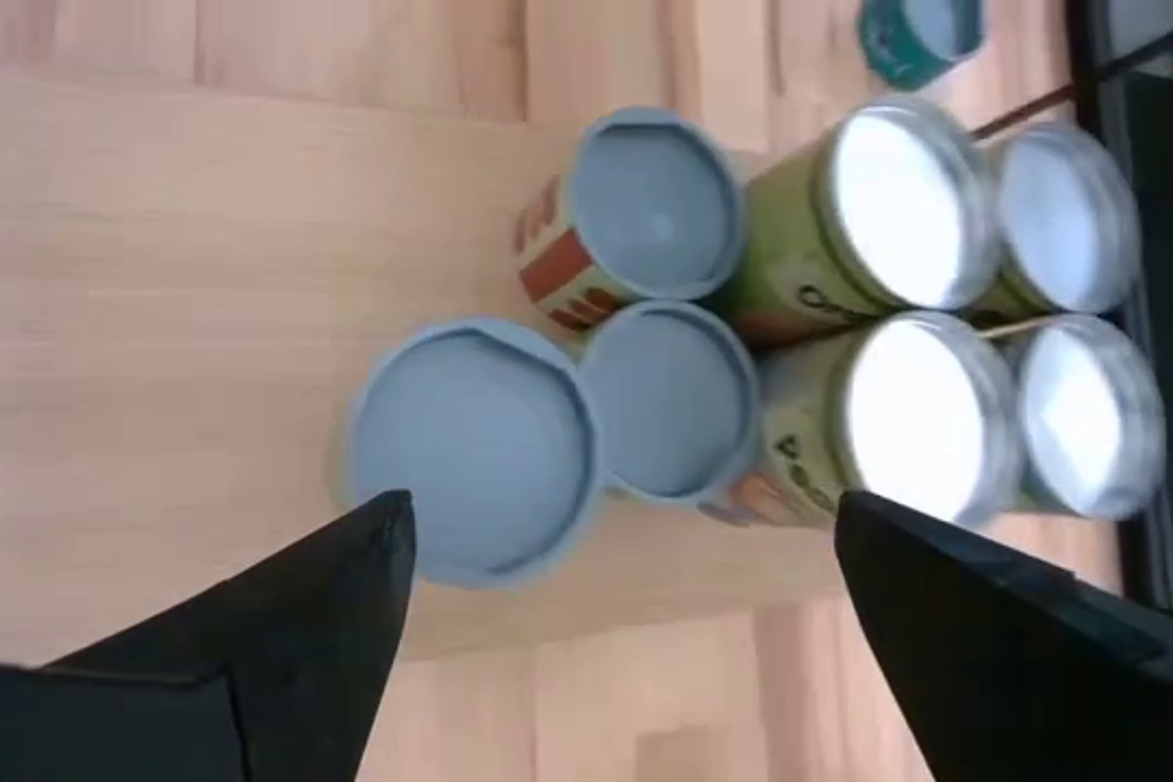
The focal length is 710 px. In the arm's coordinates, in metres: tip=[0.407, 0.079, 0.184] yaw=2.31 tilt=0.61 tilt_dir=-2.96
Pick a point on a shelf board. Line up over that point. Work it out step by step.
Shelf board: pixel (144, 326)
Going straight down, the gripper lands at: (509, 510)
Offset right in the picture ~ -0.100 m
Offset up in the picture ~ 0.056 m
Picture right, in the arm's axes = (cos(yaw), sin(yaw)) = (cos(2.31), sin(2.31)) = (-0.674, 0.739)
Picture up, in the arm's axes = (-sin(yaw), cos(yaw)) = (-0.739, -0.674)
Move = offset right * picture right + offset up * picture up = -0.100 * (-0.674, 0.739) + 0.056 * (-0.739, -0.674) = (0.026, -0.112) m
New position = tip + move = (0.407, 0.079) + (0.026, -0.112) = (0.433, -0.033) m
Length of the move = sqrt(0.026**2 + (-0.112)**2) = 0.115 m
Lined up already (within 0.02 m)? 0.115 >= 0.02, so no
